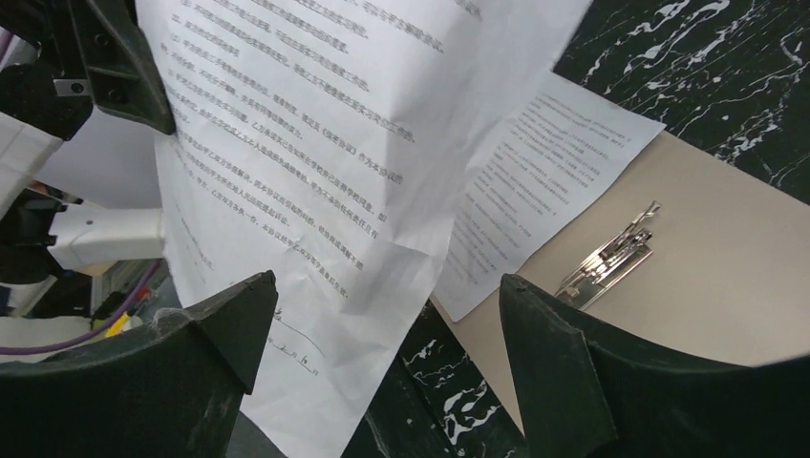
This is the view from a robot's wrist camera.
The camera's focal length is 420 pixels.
Only counting the approach direction, the paper located at (566, 150) is forward of the fingertip plane by 11 inches.
Distance from the fingertips to the silver metal clip located at (620, 255): 13 inches.
Lining my fingers up with the paper located at (566, 150) takes a sideways move of 8 inches right.
